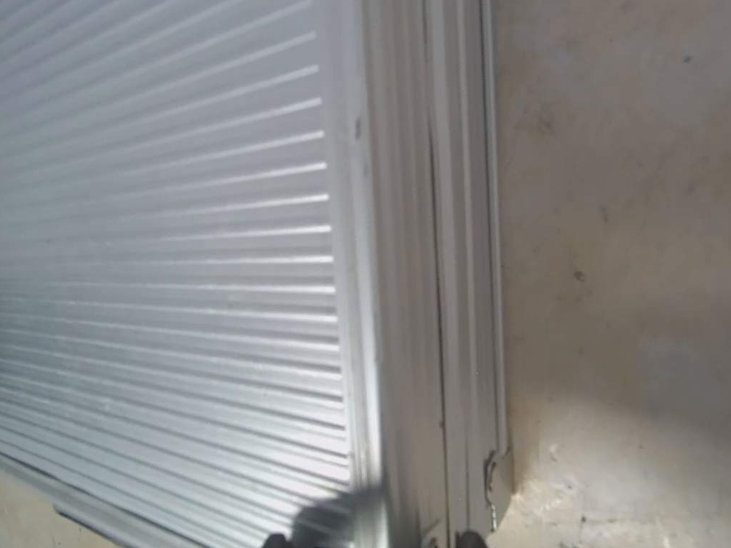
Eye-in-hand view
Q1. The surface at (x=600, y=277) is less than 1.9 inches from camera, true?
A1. No

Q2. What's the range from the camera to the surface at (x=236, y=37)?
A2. 3 inches

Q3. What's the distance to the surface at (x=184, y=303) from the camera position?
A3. 4 inches

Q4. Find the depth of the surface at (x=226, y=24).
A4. 3 inches

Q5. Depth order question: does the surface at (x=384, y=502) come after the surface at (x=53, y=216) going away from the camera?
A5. No

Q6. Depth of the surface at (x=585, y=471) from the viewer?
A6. 5 inches

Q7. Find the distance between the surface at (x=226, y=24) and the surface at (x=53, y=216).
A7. 3 inches

